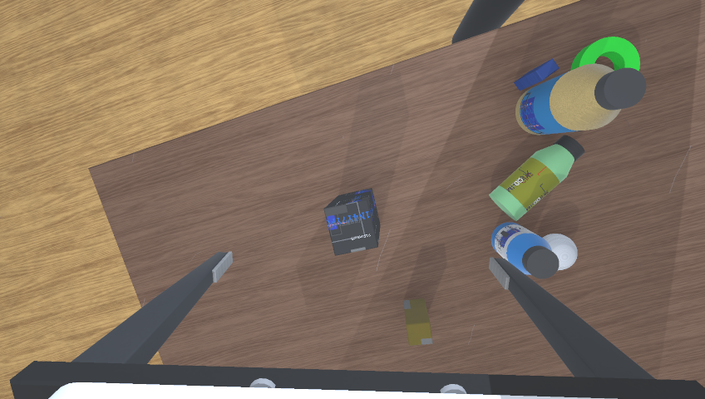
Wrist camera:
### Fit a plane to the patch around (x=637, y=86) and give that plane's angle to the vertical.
90°

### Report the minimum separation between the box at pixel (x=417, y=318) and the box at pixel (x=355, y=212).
10.5 centimetres

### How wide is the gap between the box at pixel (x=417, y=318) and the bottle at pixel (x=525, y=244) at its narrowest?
10.8 centimetres

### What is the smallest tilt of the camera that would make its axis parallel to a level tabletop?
81°

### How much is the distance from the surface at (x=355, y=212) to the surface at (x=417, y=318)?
15.8 centimetres

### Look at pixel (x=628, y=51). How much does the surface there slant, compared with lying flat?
0°

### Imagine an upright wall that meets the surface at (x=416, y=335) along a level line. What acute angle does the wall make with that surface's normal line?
0°

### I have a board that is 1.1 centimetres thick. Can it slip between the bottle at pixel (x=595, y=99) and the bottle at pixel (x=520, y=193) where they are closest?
no

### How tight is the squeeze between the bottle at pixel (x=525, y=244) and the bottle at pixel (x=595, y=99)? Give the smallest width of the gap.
10.8 centimetres

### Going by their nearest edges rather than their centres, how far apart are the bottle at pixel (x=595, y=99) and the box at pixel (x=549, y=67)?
0.5 centimetres

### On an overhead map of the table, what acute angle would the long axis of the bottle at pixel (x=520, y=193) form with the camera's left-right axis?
45°

